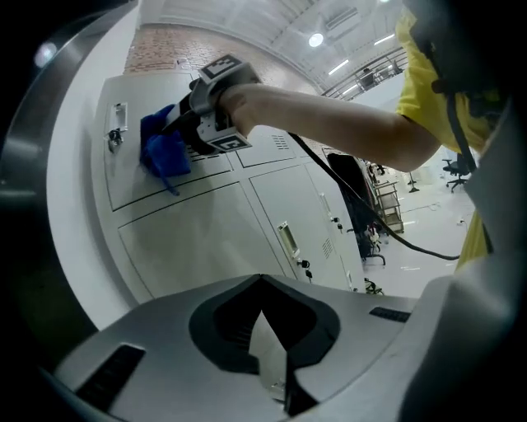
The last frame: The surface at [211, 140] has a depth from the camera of 15.1 cm.
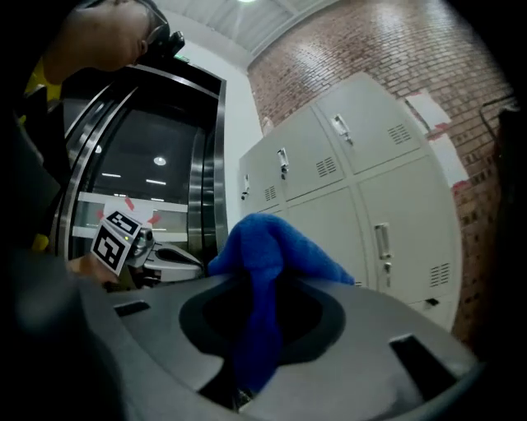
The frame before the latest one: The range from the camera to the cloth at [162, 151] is 16.7 cm.
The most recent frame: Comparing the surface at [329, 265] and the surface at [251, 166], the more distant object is the surface at [251, 166].
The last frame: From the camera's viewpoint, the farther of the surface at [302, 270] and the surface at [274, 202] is the surface at [274, 202].
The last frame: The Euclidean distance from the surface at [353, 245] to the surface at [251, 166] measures 66.6 cm.
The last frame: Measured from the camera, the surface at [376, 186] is 30.2 cm away.
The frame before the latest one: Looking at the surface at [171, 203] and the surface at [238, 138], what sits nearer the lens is the surface at [238, 138].
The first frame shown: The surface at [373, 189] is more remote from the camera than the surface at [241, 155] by 97.5 cm.
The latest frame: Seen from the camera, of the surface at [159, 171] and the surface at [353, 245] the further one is the surface at [159, 171].
